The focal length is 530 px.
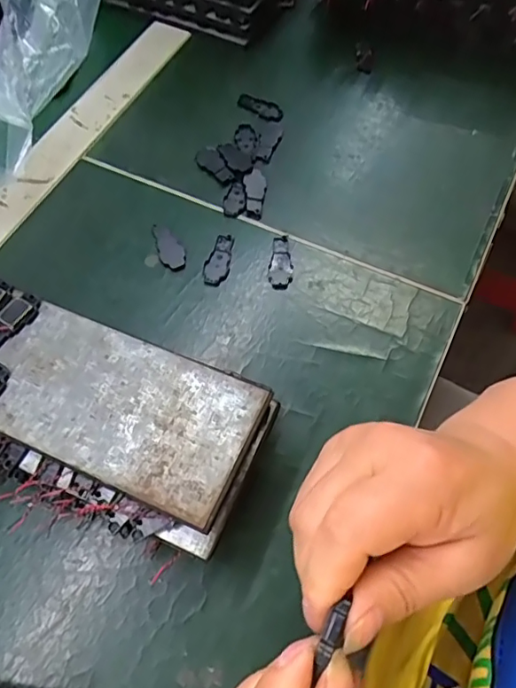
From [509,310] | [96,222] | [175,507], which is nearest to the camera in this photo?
[175,507]

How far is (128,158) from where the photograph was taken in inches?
15.79

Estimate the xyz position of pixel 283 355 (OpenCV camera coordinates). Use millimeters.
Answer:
(15, 7, 315)

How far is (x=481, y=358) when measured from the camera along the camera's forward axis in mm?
1072

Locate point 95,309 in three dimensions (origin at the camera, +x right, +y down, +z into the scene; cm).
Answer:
(-10.3, -2.2, 33.2)

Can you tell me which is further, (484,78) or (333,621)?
(484,78)

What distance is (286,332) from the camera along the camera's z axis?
1.055ft

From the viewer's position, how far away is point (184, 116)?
1.394ft

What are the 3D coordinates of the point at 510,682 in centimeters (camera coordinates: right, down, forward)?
(10.8, 14.5, 22.6)

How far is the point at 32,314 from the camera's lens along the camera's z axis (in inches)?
10.89

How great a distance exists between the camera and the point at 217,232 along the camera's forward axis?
1.183 feet

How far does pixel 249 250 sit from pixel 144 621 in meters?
0.23

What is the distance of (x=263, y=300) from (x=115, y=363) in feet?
0.36

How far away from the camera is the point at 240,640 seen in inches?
9.74

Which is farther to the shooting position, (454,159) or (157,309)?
(454,159)

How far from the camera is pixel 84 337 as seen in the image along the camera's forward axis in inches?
10.66

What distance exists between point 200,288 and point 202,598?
18.1cm

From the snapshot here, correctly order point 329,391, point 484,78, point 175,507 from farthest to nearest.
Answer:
point 484,78 → point 329,391 → point 175,507

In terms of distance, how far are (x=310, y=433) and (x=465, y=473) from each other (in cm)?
11.2

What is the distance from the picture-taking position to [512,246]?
1.32 meters

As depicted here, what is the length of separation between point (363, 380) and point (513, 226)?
4.194 feet

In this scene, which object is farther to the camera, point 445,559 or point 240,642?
point 240,642

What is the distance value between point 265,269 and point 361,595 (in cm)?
21.3
